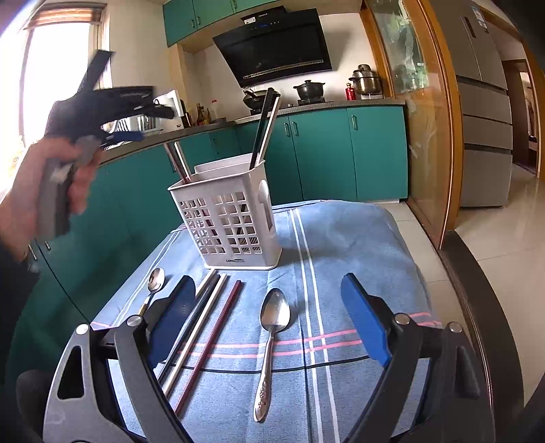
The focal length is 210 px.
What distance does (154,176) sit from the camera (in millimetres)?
795

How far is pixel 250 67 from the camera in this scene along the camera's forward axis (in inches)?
60.71

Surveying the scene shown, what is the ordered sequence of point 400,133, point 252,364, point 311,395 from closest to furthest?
point 311,395, point 252,364, point 400,133

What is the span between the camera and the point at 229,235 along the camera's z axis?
1.006ft

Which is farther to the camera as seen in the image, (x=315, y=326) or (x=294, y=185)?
(x=294, y=185)

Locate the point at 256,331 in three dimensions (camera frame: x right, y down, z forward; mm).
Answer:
(-15, 130, 222)

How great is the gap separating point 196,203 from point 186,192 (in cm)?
2.2

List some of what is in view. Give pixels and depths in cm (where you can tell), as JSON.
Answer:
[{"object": "large spoon", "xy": [274, 314], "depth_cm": 22.5}, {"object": "blue striped cloth", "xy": [358, 239], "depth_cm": 33.1}, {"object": "wooden glass partition", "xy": [422, 119]}, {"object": "white slotted caddy", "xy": [228, 222], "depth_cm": 29.7}, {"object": "small spoon", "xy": [156, 279], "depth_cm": 33.1}]

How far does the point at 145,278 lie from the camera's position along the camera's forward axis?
14.15 inches

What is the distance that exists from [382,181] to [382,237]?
127.9cm

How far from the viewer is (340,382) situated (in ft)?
0.471

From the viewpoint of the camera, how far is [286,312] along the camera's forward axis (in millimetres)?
226

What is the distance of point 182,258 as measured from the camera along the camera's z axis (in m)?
0.404

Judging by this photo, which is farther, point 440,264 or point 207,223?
point 440,264

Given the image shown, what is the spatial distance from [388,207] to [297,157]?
784 millimetres

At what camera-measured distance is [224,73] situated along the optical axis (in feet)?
5.607

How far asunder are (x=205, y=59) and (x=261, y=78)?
72.0cm

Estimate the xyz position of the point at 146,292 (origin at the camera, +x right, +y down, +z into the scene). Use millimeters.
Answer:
(-222, 130, 318)
